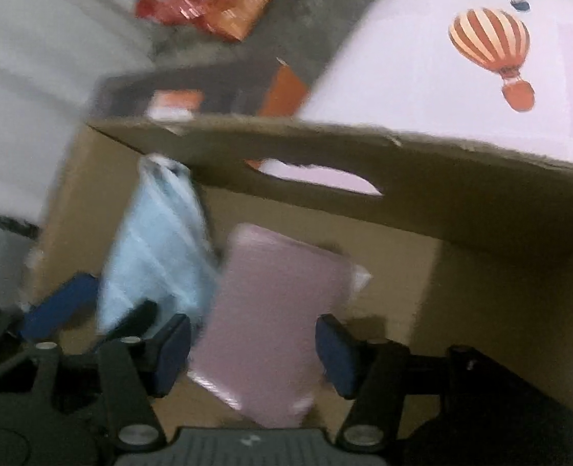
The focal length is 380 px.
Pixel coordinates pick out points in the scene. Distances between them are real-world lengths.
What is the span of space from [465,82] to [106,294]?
0.896 ft

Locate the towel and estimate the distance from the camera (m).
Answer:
(154, 249), 0.224 m

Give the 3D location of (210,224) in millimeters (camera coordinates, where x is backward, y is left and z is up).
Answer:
(-264, 53, 6)

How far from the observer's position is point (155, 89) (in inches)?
18.11

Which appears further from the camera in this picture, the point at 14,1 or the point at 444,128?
the point at 14,1

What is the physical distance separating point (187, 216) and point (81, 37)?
4.266 ft

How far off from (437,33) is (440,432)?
277 millimetres

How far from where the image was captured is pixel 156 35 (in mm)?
1388

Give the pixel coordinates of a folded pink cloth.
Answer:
[271, 310]

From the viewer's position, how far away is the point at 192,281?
0.231 metres

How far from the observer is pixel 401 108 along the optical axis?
0.241m

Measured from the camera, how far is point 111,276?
0.223 m

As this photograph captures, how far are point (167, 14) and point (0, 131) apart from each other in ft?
2.188

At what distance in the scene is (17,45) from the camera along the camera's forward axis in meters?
0.911

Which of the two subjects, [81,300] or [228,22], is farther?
[228,22]

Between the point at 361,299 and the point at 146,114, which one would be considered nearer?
the point at 361,299

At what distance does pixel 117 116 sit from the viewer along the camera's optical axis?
495mm

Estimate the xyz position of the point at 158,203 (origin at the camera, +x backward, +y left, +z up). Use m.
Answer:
(-0.227, 0.078, 0.018)

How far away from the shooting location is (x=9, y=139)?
967 millimetres
